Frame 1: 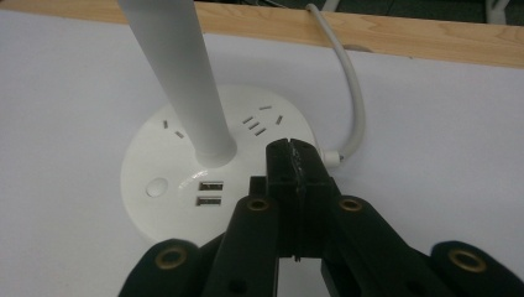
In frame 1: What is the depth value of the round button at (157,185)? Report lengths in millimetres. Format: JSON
{"estimate_mm": 148}
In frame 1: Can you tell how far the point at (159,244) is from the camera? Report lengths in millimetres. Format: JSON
{"estimate_mm": 60}
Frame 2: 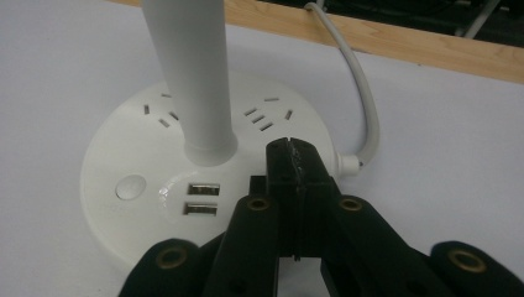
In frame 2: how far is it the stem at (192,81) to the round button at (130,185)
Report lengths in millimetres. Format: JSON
{"estimate_mm": 56}
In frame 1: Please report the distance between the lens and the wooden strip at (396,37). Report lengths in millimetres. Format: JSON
{"estimate_mm": 288}
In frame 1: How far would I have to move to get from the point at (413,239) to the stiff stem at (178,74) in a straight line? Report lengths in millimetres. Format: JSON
{"estimate_mm": 146}
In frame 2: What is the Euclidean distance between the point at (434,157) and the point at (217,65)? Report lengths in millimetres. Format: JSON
{"estimate_mm": 145}
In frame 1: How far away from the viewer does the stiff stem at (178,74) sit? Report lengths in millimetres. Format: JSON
{"estimate_mm": 102}
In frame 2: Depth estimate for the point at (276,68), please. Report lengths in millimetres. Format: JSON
{"estimate_mm": 211}
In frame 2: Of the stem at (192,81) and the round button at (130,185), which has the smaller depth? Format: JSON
{"estimate": "stem"}
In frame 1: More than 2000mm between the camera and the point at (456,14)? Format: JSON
{"estimate": false}
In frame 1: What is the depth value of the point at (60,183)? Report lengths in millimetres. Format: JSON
{"estimate_mm": 190}
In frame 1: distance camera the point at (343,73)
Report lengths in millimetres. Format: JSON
{"estimate_mm": 231}
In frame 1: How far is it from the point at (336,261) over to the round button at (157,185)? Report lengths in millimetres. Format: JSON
{"estimate_mm": 110}
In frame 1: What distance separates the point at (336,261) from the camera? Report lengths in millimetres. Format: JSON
{"estimate_mm": 70}
